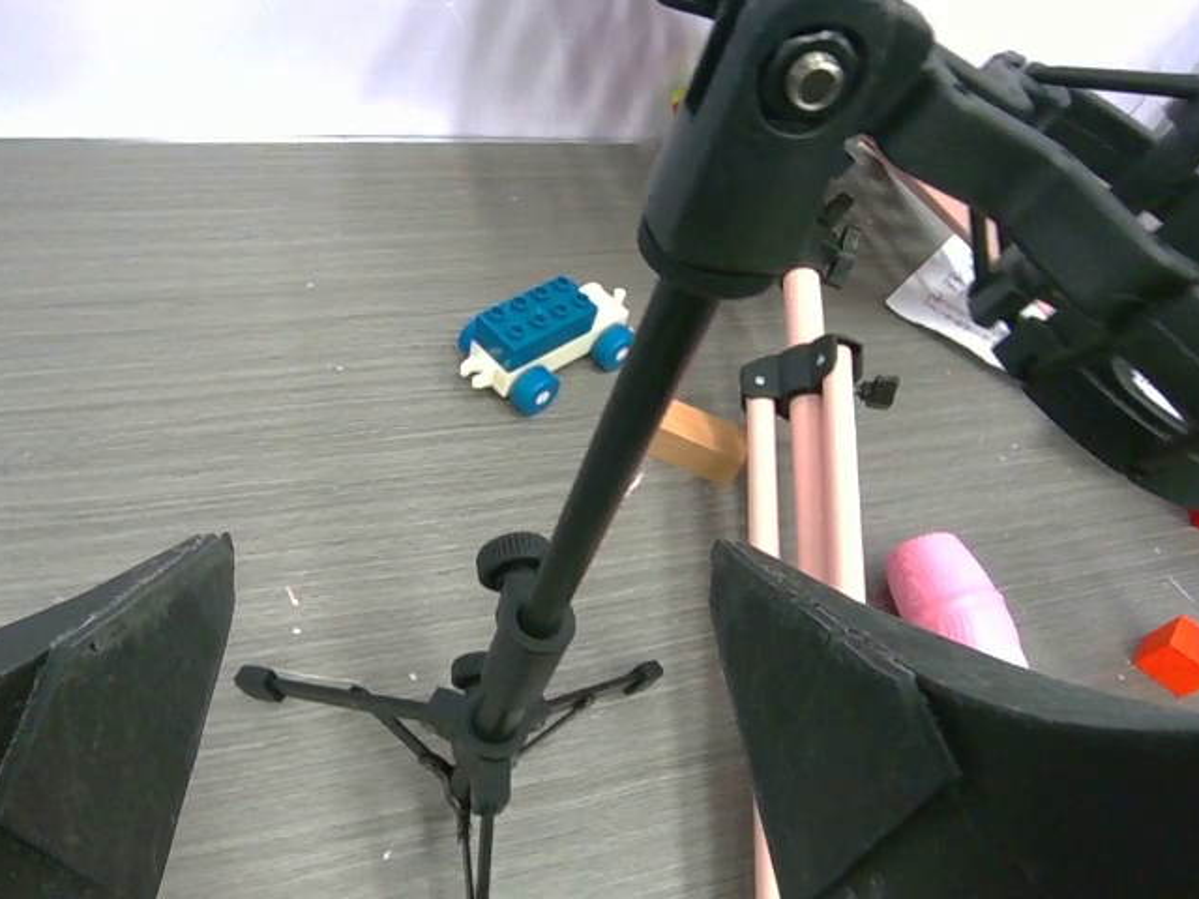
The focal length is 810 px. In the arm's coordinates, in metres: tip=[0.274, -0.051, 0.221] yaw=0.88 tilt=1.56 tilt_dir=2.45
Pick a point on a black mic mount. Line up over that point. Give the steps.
Black mic mount: at (598, 471)
Going straight down, the gripper lands at: (404, 847)
Offset right in the picture ≈ 0.024 m
Offset up in the picture ≈ 0.015 m
Picture right, in the arm's axes = (cos(yaw), sin(yaw)) = (cos(0.88), sin(0.88)) = (0.637, 0.771)
Picture up, in the arm's axes = (-sin(yaw), cos(yaw)) = (-0.771, 0.637)
Move = offset right · picture right + offset up · picture up = 0.024 · (0.637, 0.771) + 0.015 · (-0.771, 0.637) = (0.004, 0.028) m
Target = tip + move = (0.274, -0.051) + (0.004, 0.028) = (0.278, -0.023) m
Distance to move = √(0.004² + 0.028²) = 0.028 m
Already lined up (within 0.02 m)? 0.028 ≥ 0.02, so no
